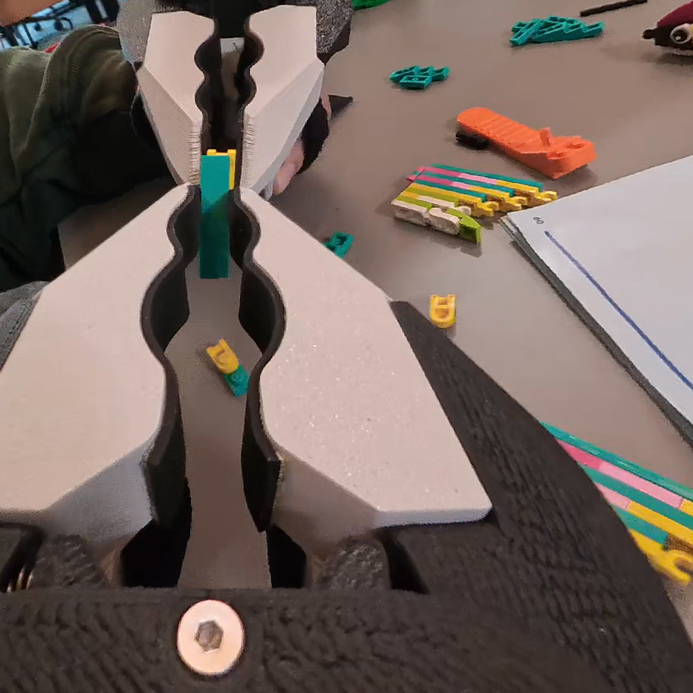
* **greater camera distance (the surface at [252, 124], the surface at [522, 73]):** The surface at [522, 73]
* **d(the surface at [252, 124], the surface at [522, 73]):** 21.3 centimetres
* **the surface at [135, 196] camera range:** 32.1 centimetres
